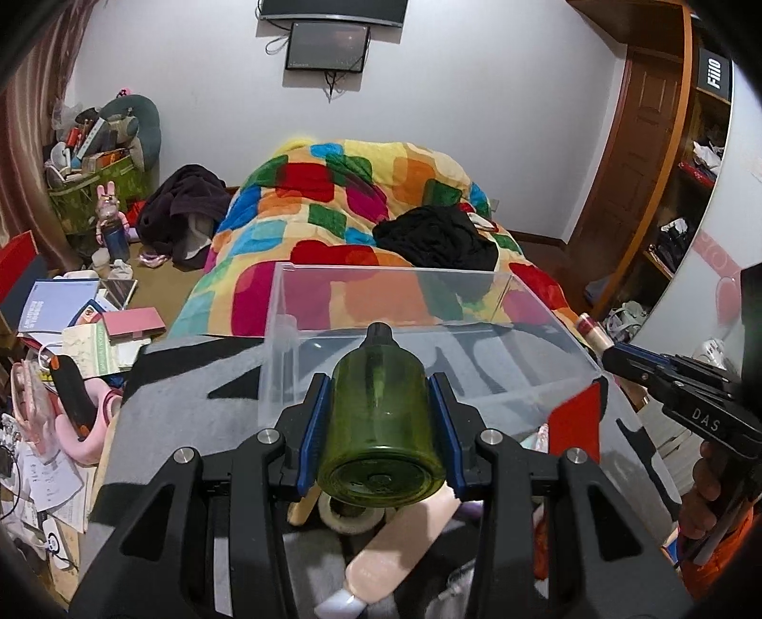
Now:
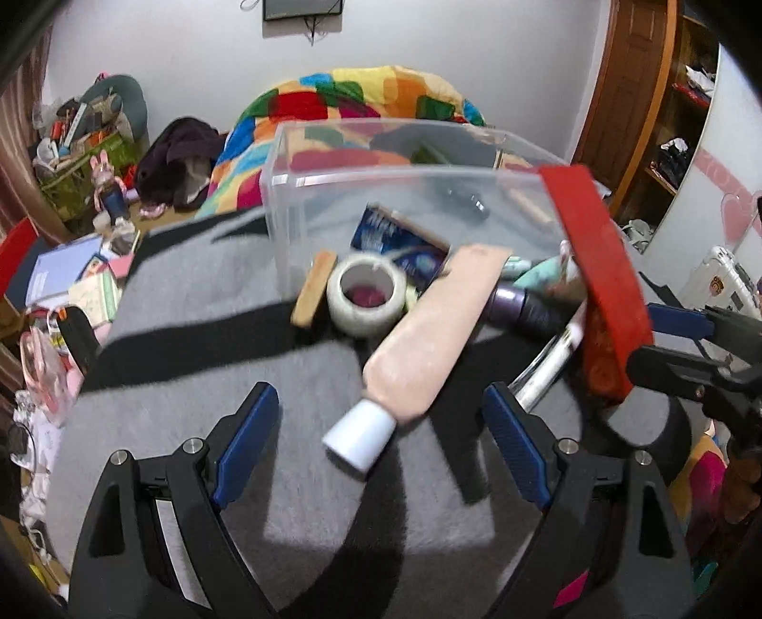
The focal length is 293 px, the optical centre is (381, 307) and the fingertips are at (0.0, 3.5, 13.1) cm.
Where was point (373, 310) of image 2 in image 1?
[355, 524]
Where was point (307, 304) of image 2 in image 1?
[301, 513]
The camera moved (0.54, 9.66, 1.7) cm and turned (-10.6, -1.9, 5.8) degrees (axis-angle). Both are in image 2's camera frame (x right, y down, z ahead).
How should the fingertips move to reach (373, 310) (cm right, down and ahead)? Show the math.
In image 1: (355, 524)
Lens distortion: too large to triangulate
Depth ≈ 13.5 cm
Right of the camera = (x - centre x) × depth / focal length = (373 - 381) × 13.5 / 293 = -0.4 cm
Down from the camera = (y - centre y) × depth / focal length = (310 - 307) × 13.5 / 293 = 0.1 cm
Offset = (right, down, depth) - fingertips = (-0.4, 0.1, 13.5) - (0.0, 3.5, 13.1) = (-0.4, -3.4, 0.4) cm
Between the fingers? no
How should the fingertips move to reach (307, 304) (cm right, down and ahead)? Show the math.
In image 1: (301, 513)
Lens distortion: too large to triangulate
Depth ≈ 13.7 cm
Right of the camera = (x - centre x) × depth / focal length = (307 - 381) × 13.7 / 293 = -3.5 cm
Down from the camera = (y - centre y) × depth / focal length = (304 - 307) × 13.7 / 293 = -0.1 cm
Offset = (right, down, depth) - fingertips = (-3.5, -0.1, 13.7) - (0.0, 3.5, 13.1) = (-3.5, -3.6, 0.6) cm
Between the fingers? no
